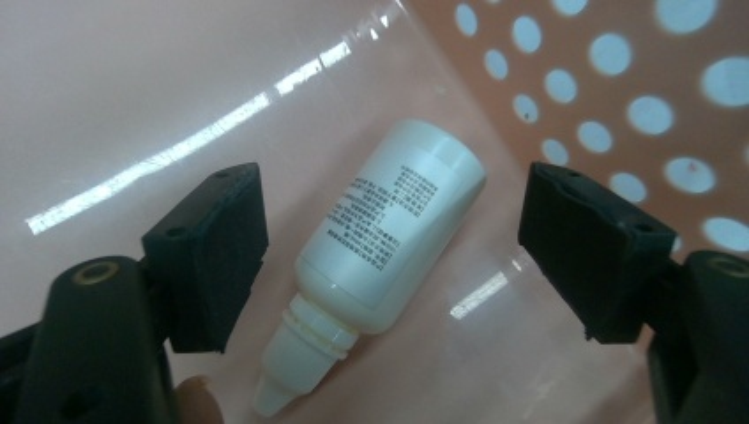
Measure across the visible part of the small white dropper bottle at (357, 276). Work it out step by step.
Physical span ≈ 3.0 cm
Opposite edges: (307, 241), (403, 308)
Span in pixels = √((403 − 307)² + (308 − 241)²) = 117 px
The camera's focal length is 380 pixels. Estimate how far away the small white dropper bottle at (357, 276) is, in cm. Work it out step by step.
Distance from the camera = focal length × physical span / span in pixels = 380 × 3.0 / 117 = 9.7 cm
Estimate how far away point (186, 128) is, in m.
0.117
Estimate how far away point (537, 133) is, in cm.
11.2
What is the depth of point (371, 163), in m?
0.097
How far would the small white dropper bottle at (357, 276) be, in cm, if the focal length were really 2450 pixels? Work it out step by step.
Distance from the camera = focal length × physical span / span in pixels = 2450 × 3.0 / 117 = 62.8 cm
